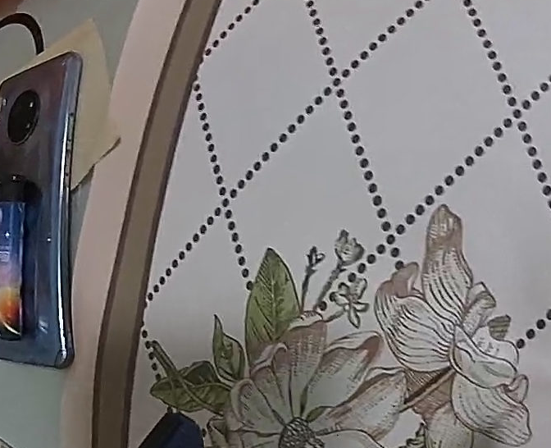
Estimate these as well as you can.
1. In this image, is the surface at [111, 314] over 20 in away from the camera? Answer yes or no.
no
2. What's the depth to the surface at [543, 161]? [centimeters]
Depth: 15.2 cm.
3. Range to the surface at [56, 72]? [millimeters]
Roughly 244 mm from the viewpoint.
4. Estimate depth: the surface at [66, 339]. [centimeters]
It's 22.9 cm away.
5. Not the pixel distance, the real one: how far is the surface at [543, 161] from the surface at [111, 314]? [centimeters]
Just about 19.0 cm.
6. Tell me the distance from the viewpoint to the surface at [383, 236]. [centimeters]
Approximately 17.3 cm.
